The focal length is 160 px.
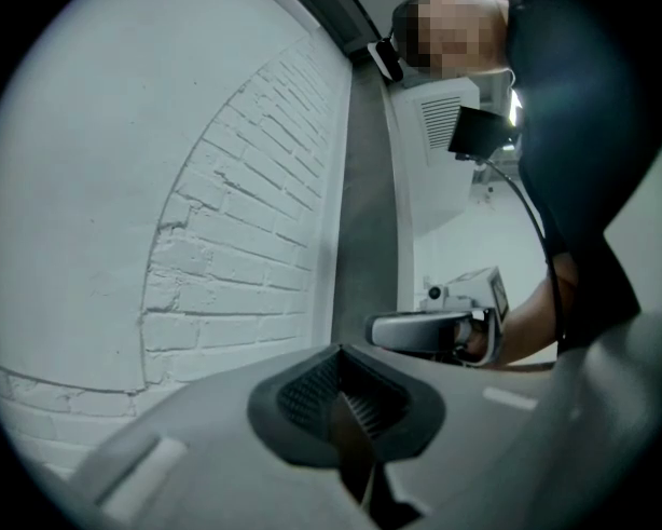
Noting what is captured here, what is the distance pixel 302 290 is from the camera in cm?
44.1

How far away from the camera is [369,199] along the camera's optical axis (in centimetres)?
51.4

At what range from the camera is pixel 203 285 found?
236mm

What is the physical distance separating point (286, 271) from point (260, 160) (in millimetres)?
279

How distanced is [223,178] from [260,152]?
0.13 m

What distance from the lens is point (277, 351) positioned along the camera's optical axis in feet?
1.18

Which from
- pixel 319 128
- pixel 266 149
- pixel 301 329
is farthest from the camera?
pixel 319 128

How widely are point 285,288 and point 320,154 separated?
0.48 metres

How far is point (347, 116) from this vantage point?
2.178 feet

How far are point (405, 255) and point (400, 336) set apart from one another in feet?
1.46

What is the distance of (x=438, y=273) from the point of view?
2.58 m

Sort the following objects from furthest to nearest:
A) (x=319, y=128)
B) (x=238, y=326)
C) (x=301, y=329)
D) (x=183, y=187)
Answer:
(x=319, y=128), (x=301, y=329), (x=238, y=326), (x=183, y=187)

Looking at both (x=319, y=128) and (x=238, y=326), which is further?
(x=319, y=128)

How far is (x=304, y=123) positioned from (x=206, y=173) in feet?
1.34

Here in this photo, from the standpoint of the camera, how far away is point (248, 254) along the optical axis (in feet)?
1.03

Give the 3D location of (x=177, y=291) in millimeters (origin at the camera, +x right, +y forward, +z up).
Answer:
(-244, 198, -42)

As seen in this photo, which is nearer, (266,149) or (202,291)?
(202,291)

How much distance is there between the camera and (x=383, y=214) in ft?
1.56

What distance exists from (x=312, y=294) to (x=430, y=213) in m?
3.06

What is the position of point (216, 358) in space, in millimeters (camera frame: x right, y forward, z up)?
(-214, 240, -175)

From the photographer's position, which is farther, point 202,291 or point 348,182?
point 348,182

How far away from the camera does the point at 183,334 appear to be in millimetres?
200

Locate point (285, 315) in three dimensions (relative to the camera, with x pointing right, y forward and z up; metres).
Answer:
(-0.114, 0.388, -0.127)
